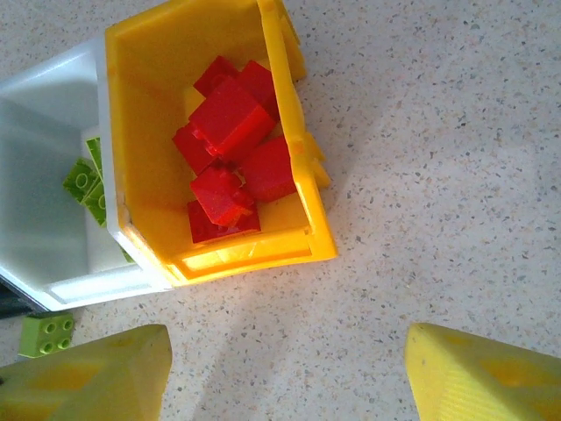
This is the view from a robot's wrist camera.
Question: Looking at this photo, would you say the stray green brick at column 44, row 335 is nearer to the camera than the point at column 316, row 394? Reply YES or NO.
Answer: NO

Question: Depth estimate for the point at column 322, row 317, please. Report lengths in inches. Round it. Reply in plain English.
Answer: Measured from the camera, the point at column 322, row 317 is 9 inches away.

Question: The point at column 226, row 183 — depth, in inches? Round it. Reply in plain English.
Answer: The point at column 226, row 183 lies at roughly 8 inches from the camera.

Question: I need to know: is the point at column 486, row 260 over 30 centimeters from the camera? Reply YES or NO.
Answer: NO

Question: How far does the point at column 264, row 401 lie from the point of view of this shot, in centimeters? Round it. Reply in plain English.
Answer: The point at column 264, row 401 sits 24 centimeters from the camera.

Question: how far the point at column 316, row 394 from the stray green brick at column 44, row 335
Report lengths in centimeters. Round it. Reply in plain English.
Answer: A string stretched from the point at column 316, row 394 to the stray green brick at column 44, row 335 would measure 23 centimeters.

